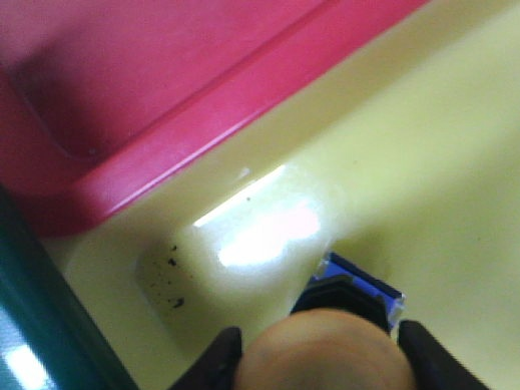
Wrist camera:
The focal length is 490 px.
* **jaw tips to the yellow plastic tray seen at [462, 157] forward along the approach axis (inches):** 2.8
* **gripper move toward the shallow red plastic tray seen at [121, 89] (inches):** left by 2.9, then up by 2.2, then forward by 3.3
* **EE-frame vertical error the yellow plastic tray seen at [462, 157] (inches):** up by 1.3
